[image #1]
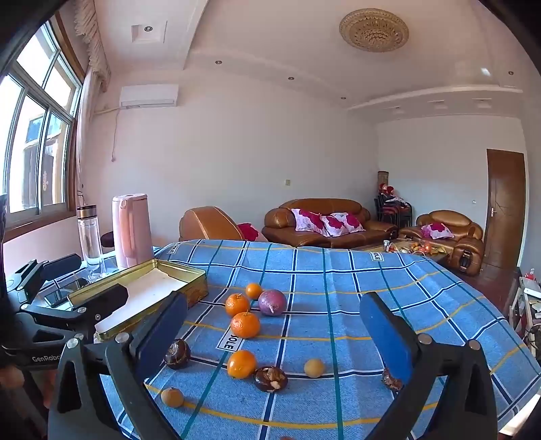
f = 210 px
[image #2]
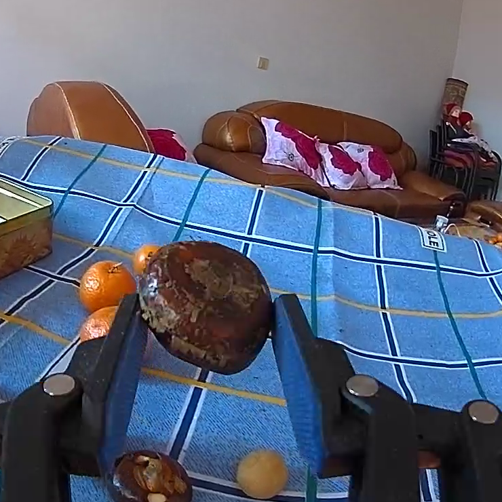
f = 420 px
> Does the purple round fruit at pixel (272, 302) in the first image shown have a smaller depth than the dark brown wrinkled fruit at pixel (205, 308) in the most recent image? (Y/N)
N
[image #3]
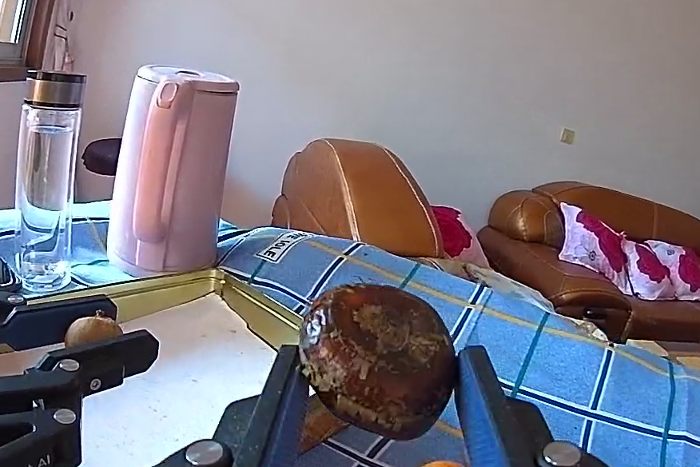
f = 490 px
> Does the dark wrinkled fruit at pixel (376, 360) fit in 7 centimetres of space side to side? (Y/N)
Y
